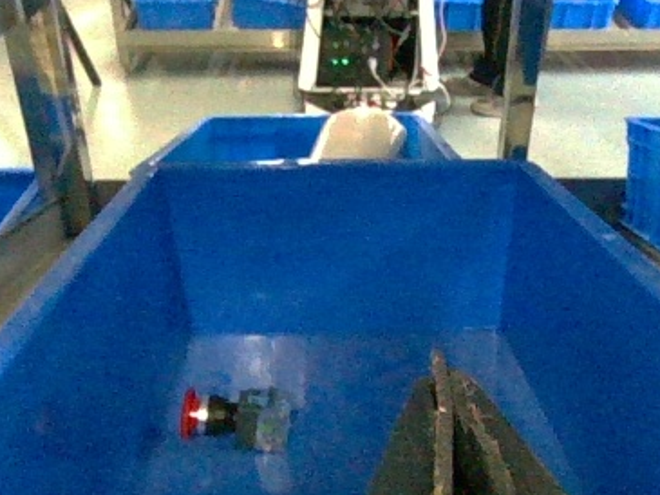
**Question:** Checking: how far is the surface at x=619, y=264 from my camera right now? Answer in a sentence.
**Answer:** The camera is separated from the surface at x=619, y=264 by 44 centimetres.

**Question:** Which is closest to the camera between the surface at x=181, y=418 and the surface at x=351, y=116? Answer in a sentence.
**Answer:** Of the surface at x=181, y=418 and the surface at x=351, y=116, the camera is closer to the surface at x=181, y=418.

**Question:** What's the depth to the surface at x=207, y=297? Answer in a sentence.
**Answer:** The surface at x=207, y=297 appears at a camera distance of 71 centimetres.

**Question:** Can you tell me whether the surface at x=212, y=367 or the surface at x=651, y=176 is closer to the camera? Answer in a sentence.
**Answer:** Looking at the surface at x=212, y=367 and the surface at x=651, y=176, the camera sits closer to the surface at x=212, y=367.

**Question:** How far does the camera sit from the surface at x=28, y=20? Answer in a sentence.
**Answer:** The image puts the surface at x=28, y=20 at a depth of 98 centimetres.

